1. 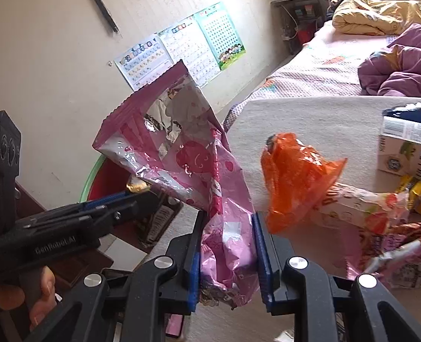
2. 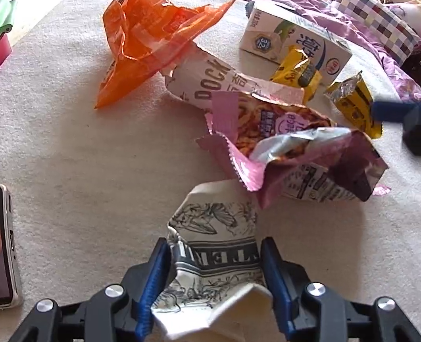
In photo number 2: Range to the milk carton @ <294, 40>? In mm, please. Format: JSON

{"value_mm": 210}

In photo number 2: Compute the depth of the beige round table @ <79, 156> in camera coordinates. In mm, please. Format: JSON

{"value_mm": 142}

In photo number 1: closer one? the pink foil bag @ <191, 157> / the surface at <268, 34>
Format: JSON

{"value": "pink foil bag @ <191, 157>"}

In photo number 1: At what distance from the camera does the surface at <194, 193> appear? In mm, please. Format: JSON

{"value_mm": 122}

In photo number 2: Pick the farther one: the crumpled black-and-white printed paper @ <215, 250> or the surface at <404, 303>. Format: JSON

{"value": "surface at <404, 303>"}

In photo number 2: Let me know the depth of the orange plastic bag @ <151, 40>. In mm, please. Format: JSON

{"value_mm": 150}

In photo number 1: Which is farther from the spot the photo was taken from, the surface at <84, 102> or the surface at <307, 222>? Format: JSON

{"value": "surface at <84, 102>"}

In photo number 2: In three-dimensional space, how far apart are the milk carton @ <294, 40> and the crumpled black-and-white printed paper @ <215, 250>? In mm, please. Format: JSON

{"value_mm": 214}

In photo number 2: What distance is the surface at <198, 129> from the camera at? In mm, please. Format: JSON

{"value_mm": 172}

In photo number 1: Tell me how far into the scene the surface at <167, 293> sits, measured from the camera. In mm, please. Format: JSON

{"value_mm": 68}

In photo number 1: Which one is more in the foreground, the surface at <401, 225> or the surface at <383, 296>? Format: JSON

{"value": "surface at <383, 296>"}

